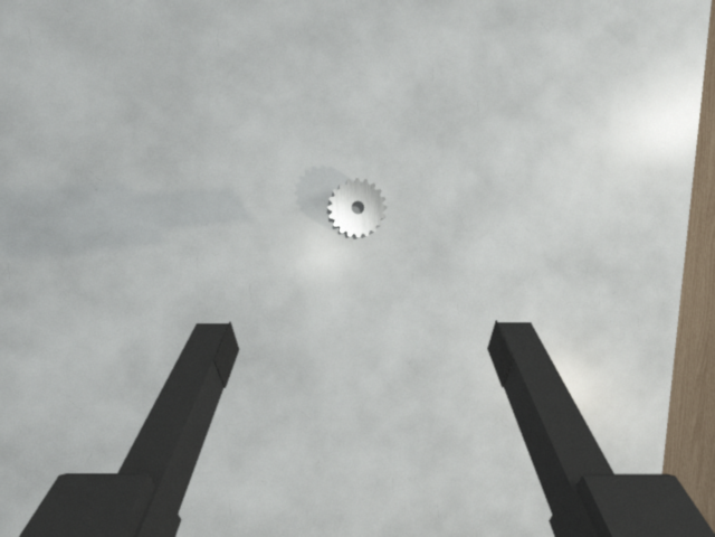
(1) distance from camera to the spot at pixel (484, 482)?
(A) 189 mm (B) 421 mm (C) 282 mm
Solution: C
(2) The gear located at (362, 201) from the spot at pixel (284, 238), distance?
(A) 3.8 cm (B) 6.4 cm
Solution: B
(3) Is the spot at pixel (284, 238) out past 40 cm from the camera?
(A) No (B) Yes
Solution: A
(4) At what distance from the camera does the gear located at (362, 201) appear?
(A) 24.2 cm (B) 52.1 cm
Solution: A
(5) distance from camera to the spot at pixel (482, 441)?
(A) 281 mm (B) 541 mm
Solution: A
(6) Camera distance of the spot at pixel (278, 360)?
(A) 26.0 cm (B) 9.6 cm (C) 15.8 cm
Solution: A
